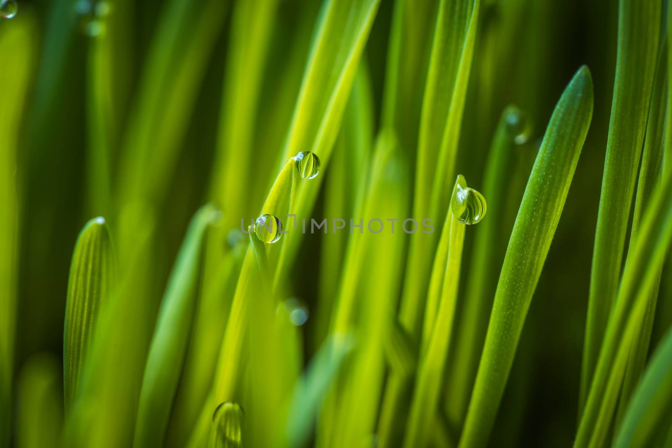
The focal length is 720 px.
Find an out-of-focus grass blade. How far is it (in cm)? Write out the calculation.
Position in the image: (640, 208)
Endpoints: (615, 423), (664, 41)
Apparent size = √((664 − 615)² + (423 − 41)²) = 385 px
Real size ≈ 2.1 cm
Depth = focal length × real size / apparent size = 720 × 2.1 / 385 = 3.9 cm
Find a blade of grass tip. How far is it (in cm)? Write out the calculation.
Position in the image: (487, 256)
Endpoints: (452, 425), (517, 108)
Apparent size = √((517 − 452)² + (425 − 108)²) = 324 px
Real size ≈ 2.2 cm
Depth = focal length × real size / apparent size = 720 × 2.2 / 324 = 4.9 cm
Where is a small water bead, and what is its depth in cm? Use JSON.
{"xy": [467, 203], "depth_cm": 3.7}
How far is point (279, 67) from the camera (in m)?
0.061
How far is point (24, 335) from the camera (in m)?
0.060
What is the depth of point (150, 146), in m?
0.057
